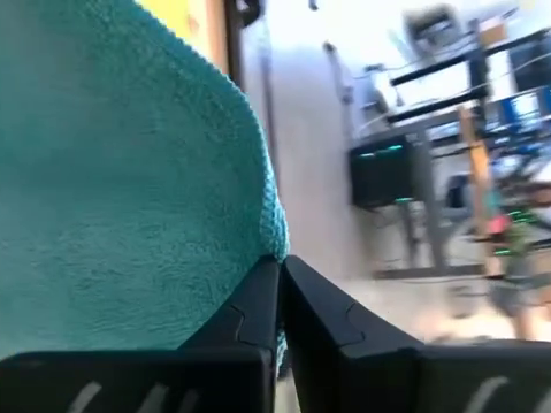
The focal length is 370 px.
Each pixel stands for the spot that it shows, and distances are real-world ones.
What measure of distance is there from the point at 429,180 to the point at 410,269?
0.843m

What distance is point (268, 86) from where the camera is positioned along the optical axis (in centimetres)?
257.6

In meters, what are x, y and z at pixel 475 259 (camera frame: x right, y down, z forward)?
(1.614, 0.431, 3.175)

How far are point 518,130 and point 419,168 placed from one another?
0.725 metres

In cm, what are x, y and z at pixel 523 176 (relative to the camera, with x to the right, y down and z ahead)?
(188.1, -22.7, 300.9)

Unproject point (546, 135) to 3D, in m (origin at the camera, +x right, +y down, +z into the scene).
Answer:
(1.962, -0.519, 2.887)

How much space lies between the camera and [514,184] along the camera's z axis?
3022 millimetres

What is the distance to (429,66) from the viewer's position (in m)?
3.566

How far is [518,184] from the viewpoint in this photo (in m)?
3.010

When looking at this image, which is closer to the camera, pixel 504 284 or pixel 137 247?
pixel 137 247

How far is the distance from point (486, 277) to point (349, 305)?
362.1 centimetres

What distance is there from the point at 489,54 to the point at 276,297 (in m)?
3.649

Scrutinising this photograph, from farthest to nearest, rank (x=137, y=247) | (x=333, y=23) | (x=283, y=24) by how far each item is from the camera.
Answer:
(x=333, y=23) → (x=283, y=24) → (x=137, y=247)

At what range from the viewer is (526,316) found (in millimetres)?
3103

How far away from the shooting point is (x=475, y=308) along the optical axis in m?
3.408

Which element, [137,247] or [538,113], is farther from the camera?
[538,113]

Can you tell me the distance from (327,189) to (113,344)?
285.0 centimetres

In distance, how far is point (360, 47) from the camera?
394.9 cm

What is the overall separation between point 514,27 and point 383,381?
3.758 metres

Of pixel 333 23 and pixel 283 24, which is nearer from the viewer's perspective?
pixel 283 24

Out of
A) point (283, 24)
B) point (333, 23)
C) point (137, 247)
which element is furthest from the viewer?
point (333, 23)

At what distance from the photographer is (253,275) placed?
90mm

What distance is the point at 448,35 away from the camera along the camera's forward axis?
12.184ft
